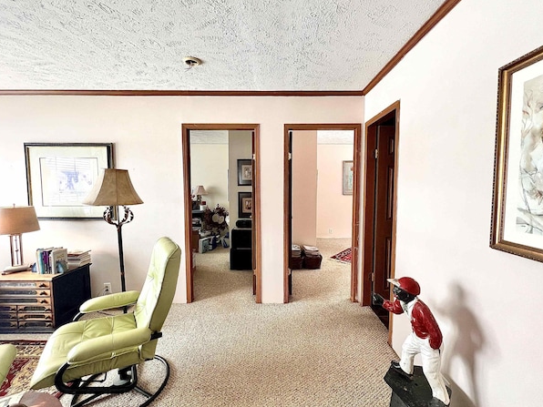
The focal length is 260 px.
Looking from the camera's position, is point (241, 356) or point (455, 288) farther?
point (241, 356)

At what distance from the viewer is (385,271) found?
9.48ft

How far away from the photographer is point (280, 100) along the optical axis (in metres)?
2.89

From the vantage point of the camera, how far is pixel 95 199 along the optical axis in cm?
211

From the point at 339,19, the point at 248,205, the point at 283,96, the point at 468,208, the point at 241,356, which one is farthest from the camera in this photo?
the point at 248,205

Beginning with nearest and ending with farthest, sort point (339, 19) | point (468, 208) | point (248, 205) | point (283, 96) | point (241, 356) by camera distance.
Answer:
1. point (468, 208)
2. point (339, 19)
3. point (241, 356)
4. point (283, 96)
5. point (248, 205)

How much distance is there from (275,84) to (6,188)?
3.17 m

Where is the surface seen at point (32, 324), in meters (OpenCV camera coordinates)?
(-2.25, 1.14, 2.49)

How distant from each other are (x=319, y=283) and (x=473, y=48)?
10.1 ft

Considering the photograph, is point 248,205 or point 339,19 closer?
point 339,19

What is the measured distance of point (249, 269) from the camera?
167 inches

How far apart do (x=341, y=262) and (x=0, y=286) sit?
438 centimetres

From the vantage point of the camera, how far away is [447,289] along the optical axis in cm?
144

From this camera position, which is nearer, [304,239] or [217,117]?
[217,117]

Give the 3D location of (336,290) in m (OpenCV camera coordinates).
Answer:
(0.87, 1.16, 3.39)

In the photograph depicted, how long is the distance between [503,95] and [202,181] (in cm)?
613

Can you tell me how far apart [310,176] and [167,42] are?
3642 millimetres

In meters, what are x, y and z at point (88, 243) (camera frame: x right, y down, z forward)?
(-2.09, 0.46, 3.01)

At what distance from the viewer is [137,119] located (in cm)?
292

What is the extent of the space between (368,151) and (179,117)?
2156mm

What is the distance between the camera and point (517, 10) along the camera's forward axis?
3.31 feet

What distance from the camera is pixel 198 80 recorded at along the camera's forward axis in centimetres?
255

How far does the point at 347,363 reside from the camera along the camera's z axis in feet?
6.68
